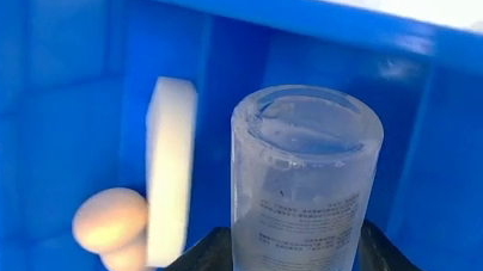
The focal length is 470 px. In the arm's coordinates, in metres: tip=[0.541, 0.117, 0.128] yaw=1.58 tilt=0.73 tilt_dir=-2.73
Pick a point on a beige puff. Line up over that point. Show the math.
Beige puff: at (111, 223)
Where the gripper would land: (296, 234)
Offset right in the image ≈ -0.120 m
Offset up in the image ≈ -0.023 m, after correcting for the viewing angle (in raw pixels, the point is above the landing spot)
Image right, in the arm's axes = (cos(yaw), sin(yaw)) = (cos(1.58), sin(1.58)) = (-0.009, 1.000)
Image up, in the arm's axes = (-sin(yaw), cos(yaw)) = (-1.000, -0.009)
Move = offset right * image right + offset up * image up = -0.120 * (-0.009, 1.000) + (-0.023) * (-1.000, -0.009) = (0.024, -0.120) m
Target = tip + move = (0.541, 0.117) + (0.024, -0.120) = (0.565, -0.003) m
Distance to move = sqrt(0.024^2 + (-0.120)^2) = 0.122 m
Lined up before moving (within 0.02 m)? 0.122 >= 0.02, so no
